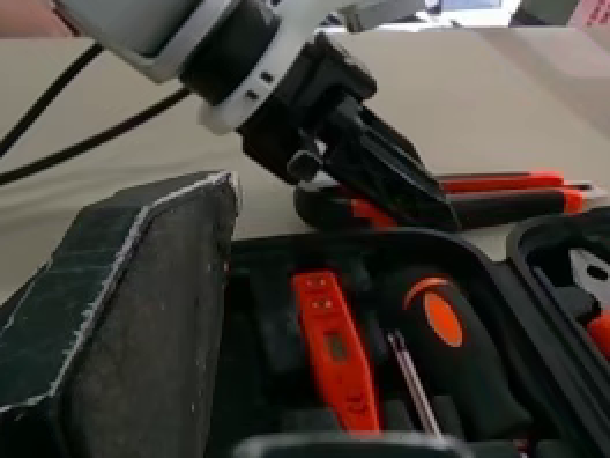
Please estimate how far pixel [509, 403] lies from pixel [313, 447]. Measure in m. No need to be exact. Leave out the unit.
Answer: 0.24
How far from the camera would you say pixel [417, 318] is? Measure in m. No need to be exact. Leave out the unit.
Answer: 0.32
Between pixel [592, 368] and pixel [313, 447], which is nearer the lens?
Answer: pixel [313, 447]
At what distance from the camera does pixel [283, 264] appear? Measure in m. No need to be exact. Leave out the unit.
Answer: 0.35
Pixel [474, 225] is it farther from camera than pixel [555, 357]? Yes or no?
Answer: Yes
